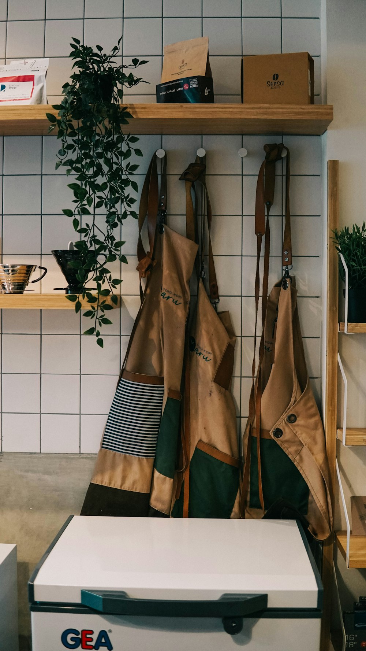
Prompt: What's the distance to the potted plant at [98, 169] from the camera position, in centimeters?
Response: approx. 145.2 centimeters

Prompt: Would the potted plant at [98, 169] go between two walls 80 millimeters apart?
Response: nope

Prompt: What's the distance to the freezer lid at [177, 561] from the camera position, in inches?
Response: approx. 51.0 inches

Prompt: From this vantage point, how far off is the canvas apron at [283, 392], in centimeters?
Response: approx. 156.8 centimeters

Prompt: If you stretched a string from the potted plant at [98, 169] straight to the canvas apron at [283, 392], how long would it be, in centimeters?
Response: approx. 70.9 centimeters

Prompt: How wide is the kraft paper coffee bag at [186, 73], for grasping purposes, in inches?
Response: approx. 4.7 inches

